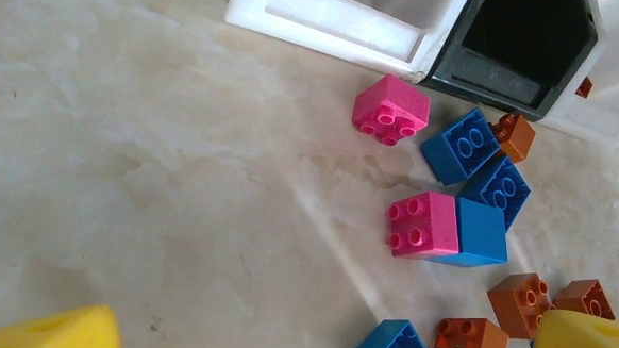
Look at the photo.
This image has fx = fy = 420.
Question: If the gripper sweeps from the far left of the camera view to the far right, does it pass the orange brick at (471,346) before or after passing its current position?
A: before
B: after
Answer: B

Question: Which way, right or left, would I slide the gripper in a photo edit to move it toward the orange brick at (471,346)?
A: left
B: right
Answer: B

